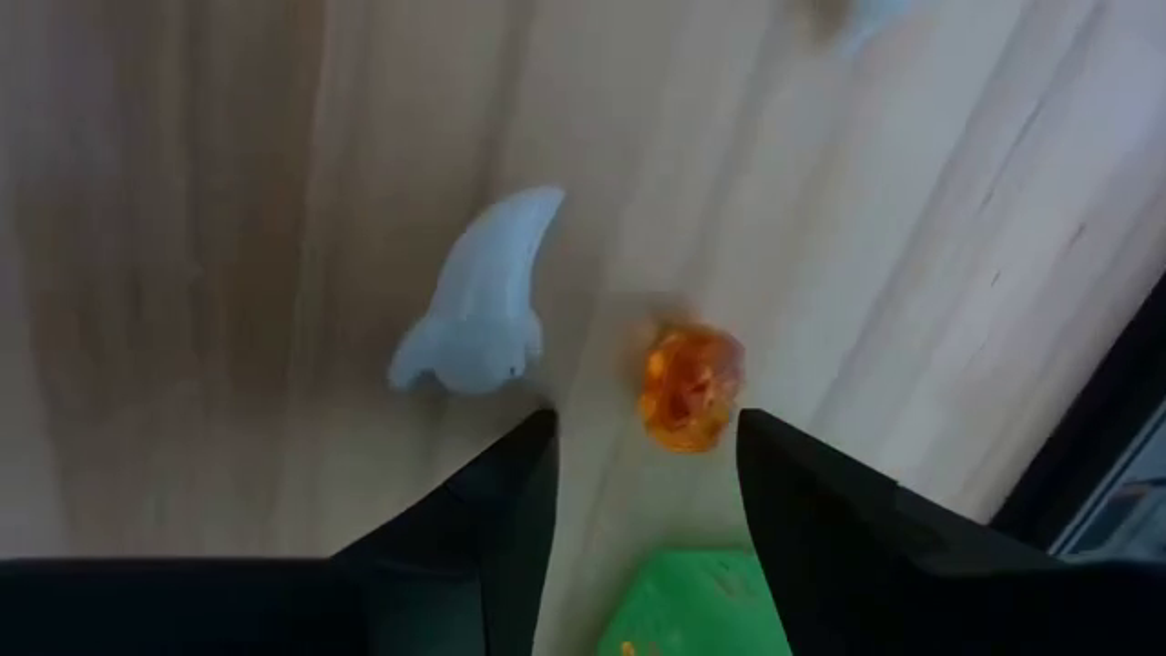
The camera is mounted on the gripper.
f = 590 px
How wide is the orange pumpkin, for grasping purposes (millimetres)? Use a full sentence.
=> Width-wise, the orange pumpkin comes in at 19 millimetres.
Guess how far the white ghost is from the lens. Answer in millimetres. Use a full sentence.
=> The white ghost is at a depth of 92 millimetres.
